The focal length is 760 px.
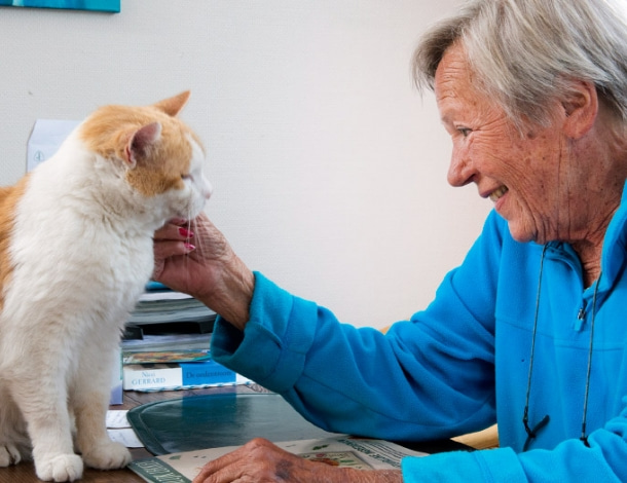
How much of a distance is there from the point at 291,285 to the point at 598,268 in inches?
41.7

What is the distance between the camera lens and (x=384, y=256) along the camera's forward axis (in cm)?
208

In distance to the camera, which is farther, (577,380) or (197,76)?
(197,76)

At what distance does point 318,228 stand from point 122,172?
3.77ft

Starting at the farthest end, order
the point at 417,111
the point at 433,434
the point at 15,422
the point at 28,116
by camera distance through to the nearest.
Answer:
the point at 417,111 > the point at 28,116 > the point at 433,434 > the point at 15,422

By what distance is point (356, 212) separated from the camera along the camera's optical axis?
6.70 feet

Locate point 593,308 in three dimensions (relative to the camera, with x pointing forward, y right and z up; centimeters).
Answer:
(97, 36, -9)

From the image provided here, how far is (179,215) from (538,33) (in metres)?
0.50

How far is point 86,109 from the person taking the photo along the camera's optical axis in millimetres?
1760

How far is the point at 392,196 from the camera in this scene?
2.07m

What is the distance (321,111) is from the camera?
198cm

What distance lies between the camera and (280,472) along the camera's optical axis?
77 cm

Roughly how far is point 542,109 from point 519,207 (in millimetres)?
139

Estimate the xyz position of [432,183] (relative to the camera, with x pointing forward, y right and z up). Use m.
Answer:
(2.12, 0.33, 0.16)

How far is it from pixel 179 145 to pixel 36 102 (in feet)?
3.07

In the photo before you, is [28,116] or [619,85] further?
[28,116]

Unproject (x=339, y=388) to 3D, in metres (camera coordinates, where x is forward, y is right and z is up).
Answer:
(1.08, 0.04, -0.21)

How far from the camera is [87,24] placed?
173 centimetres

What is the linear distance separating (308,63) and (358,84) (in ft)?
0.49

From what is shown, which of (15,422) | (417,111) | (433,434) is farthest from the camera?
(417,111)

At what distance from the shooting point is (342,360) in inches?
43.0

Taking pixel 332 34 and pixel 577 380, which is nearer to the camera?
pixel 577 380

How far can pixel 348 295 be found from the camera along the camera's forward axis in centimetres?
206
